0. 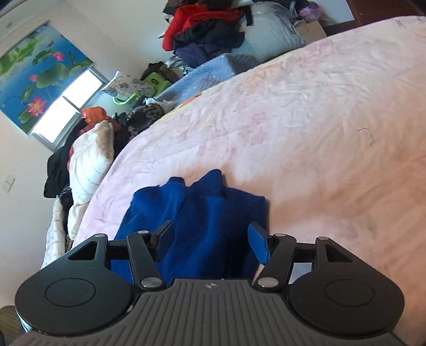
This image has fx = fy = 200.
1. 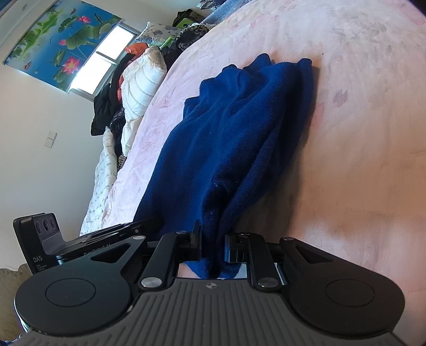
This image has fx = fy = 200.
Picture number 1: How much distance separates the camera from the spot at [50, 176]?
Maybe 1538 millimetres.
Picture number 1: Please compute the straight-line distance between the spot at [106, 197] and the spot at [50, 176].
Straight line: 1398 millimetres.
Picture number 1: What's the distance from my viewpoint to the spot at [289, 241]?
83 millimetres or so.
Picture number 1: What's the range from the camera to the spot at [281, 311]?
Maybe 42 millimetres.
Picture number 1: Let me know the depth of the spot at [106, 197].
795 millimetres or so.
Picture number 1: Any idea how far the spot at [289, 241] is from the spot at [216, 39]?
~524 millimetres
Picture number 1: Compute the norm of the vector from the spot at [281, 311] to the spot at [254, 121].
It's about 123 millimetres.
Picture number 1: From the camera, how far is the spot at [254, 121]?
138 millimetres, roughly.
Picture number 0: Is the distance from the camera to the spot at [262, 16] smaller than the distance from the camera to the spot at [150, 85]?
yes
